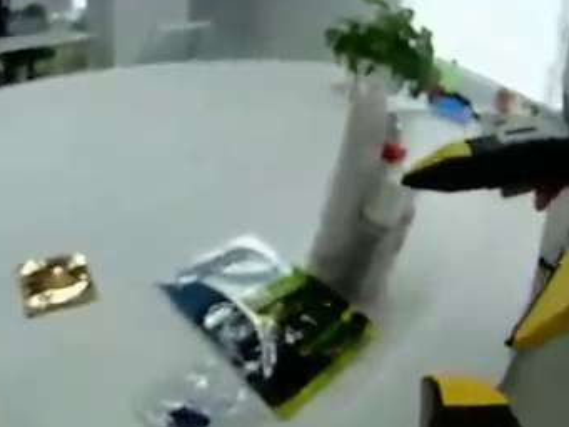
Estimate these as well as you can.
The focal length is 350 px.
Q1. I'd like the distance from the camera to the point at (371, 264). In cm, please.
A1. Approx. 29 cm.

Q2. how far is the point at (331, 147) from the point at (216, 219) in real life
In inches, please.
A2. Approx. 13 in.

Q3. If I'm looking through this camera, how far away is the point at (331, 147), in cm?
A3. Approx. 63 cm.

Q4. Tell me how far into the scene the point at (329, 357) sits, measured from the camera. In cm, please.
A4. Approx. 25 cm.

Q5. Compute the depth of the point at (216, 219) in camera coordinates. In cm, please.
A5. Approx. 38 cm.

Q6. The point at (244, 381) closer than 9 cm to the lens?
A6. No.

